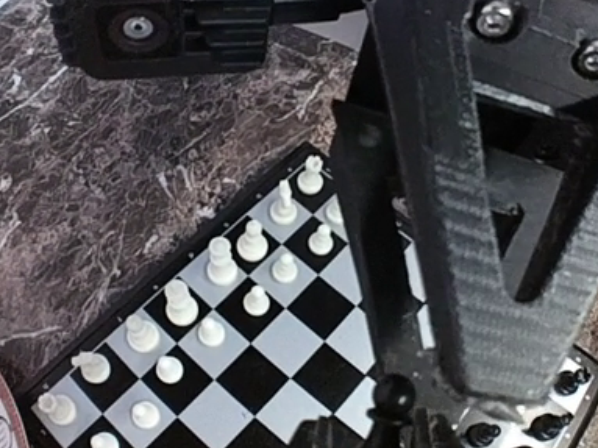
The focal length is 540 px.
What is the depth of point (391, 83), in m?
0.094
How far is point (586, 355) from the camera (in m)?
0.334
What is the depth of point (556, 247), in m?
0.082
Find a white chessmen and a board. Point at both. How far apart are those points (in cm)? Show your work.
White chessmen: pixel (220, 269), depth ≈ 31.9 cm
Board: pixel (292, 364), depth ≈ 29.9 cm
Gap across the image ≈ 7.0 cm
Depth gap = 31.9 - 29.9 = 2.0 cm
Total distance = sqrt(gap across the image^2 + depth gap^2) = sqrt(7.0^2 + 2.0^2) = 7.3 cm
